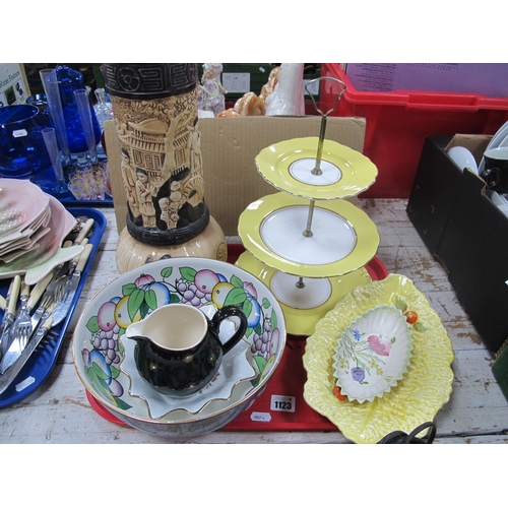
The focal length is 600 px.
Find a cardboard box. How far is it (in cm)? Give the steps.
Location: (239, 159)
Opposite edges: (113, 193), (365, 124)
Size in the image = √((365 - 113)² + (193 - 124)²) = 261 px
Real size ≈ 44.4 cm
Depth = focal length × real size / size in the image = 600 × 44.4 / 261 = 102.1 cm
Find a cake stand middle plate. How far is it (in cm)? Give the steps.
Location: (316, 249)
Opposite edges: (238, 226), (378, 245)
Size in the image = √((378 - 238)² + (245 - 226)²) = 141 px
Real size ≈ 20.4 cm
Depth = focal length × real size / size in the image = 600 × 20.4 / 141 = 86.8 cm
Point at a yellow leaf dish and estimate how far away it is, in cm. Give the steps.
Location: (408, 389)
Opposite edges: (352, 440), (415, 288)
Size in the image = √((415 - 352)² + (440 - 288)²) = 165 px
Real size ≈ 22.6 cm
Depth = focal length × real size / size in the image = 600 × 22.6 / 165 = 82.2 cm
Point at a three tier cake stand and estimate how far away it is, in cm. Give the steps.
Location: (310, 226)
Opposite edges: (300, 333), (322, 77)
Size in the image = √((322 - 300)² + (333 - 77)²) = 257 px
Real size ≈ 36.5 cm
Depth = focal length × real size / size in the image = 600 × 36.5 / 257 = 85.2 cm
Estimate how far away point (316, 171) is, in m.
0.798
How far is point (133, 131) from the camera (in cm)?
80.1
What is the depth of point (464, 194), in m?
0.956
